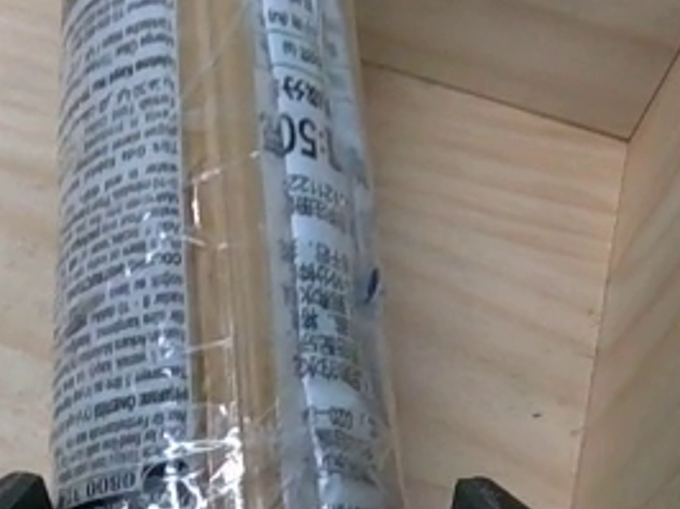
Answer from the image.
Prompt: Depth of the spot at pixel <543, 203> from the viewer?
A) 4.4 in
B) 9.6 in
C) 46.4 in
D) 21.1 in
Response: B)

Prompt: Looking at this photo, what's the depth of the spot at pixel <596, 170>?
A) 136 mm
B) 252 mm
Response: B)

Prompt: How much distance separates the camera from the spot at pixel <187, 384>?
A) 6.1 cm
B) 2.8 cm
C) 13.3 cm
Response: C)

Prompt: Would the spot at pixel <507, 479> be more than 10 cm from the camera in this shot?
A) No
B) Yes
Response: B)

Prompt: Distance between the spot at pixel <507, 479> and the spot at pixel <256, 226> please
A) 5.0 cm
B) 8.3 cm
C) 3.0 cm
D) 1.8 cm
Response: B)

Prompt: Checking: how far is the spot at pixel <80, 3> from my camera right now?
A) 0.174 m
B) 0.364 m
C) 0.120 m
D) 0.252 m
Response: A)

